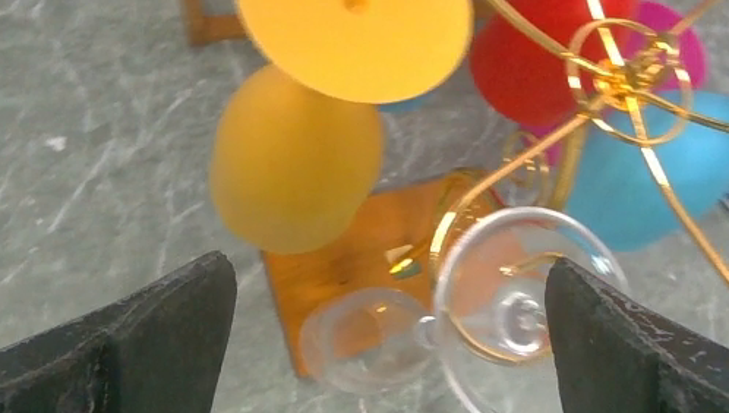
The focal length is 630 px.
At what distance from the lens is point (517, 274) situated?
19.5cm

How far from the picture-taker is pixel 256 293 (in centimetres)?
49.7

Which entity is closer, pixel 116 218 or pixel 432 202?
pixel 116 218

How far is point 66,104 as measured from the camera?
50.3cm

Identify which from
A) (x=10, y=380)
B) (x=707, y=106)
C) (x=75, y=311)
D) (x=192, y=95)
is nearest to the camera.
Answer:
(x=10, y=380)

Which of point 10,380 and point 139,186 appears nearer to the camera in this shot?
point 10,380

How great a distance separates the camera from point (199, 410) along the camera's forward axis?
129 mm

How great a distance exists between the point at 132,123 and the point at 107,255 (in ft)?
0.351

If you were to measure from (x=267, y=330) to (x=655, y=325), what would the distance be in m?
0.420

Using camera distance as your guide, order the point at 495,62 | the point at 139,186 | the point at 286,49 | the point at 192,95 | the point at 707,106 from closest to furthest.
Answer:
the point at 286,49 < the point at 707,106 < the point at 495,62 < the point at 139,186 < the point at 192,95

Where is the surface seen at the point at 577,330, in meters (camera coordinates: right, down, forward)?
(0.040, 0.023, 0.115)

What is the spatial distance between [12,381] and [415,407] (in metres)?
0.457

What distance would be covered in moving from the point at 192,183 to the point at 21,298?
141mm

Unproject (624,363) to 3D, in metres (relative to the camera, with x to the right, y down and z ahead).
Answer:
(0.038, 0.023, 0.089)

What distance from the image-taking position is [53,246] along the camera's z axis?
18.51 inches

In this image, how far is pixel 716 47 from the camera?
730 millimetres

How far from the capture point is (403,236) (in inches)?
20.55

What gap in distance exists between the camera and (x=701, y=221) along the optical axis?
640 mm

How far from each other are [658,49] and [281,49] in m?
0.161

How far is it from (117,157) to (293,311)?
18.1 cm

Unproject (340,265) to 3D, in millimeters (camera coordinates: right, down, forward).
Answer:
(-17, 46, 501)

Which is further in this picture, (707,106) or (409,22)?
(707,106)

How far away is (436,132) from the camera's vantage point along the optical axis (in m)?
0.586
